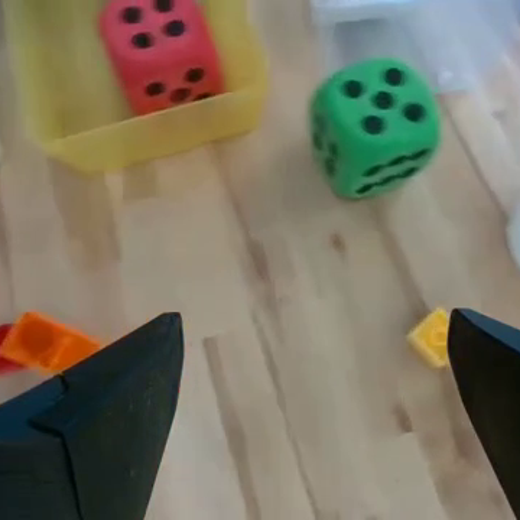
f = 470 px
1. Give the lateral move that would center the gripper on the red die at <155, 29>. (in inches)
It's 4.1 inches left.
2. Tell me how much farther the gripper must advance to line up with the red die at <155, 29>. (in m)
Approx. 0.290 meters.
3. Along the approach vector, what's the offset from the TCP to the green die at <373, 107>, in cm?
Around 25.6 centimeters forward.
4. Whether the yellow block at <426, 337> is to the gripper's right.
Yep.
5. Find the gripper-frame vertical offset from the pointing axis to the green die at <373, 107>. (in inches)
It's 1.5 inches up.
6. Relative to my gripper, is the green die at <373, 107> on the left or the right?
right
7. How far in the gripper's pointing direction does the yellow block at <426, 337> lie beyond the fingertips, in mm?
About 205 millimeters, forward only.
